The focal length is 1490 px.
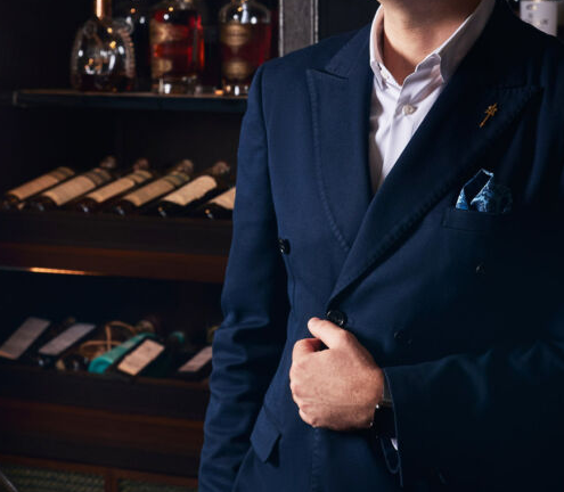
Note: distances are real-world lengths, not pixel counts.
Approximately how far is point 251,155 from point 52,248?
1403 mm

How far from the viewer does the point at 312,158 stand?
1.94 metres

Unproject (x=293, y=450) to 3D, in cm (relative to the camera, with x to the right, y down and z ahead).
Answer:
(1, 27, 196)

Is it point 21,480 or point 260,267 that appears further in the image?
point 21,480

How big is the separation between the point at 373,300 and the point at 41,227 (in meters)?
1.65

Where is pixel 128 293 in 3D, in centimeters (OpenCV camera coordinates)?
(-38, 12, 367)

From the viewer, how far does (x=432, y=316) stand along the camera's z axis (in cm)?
184

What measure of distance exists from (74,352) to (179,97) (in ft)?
2.15

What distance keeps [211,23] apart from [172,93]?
359 millimetres

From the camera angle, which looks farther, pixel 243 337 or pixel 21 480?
pixel 21 480

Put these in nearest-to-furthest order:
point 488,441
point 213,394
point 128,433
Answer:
point 488,441 < point 213,394 < point 128,433

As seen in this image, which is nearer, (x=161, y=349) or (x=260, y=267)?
(x=260, y=267)

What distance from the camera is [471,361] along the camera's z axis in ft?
5.85

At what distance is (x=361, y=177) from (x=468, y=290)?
7.8 inches

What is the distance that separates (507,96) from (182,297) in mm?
1861

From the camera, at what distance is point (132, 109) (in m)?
3.68

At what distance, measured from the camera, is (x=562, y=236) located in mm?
1847

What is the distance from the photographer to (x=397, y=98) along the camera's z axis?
1.95 metres

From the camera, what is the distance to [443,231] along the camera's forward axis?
1.83 m

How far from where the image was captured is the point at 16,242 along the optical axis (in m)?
3.40

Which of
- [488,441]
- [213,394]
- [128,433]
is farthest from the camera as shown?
[128,433]

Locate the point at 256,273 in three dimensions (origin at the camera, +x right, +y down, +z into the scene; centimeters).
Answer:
(-3, 4, 204)

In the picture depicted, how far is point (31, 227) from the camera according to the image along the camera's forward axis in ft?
11.1
